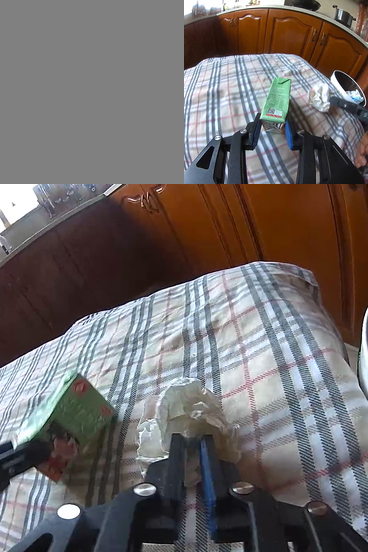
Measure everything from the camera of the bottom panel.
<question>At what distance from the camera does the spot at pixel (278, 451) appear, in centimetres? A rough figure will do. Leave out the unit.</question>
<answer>12</answer>
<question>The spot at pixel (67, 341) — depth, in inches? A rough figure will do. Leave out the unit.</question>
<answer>15</answer>
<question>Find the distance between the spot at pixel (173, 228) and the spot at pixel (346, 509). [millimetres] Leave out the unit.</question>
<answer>1103</answer>
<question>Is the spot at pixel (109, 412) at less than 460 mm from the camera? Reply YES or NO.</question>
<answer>YES.</answer>
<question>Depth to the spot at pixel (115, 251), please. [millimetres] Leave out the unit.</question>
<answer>1322</answer>
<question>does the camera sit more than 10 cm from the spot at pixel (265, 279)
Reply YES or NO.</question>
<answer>YES.</answer>
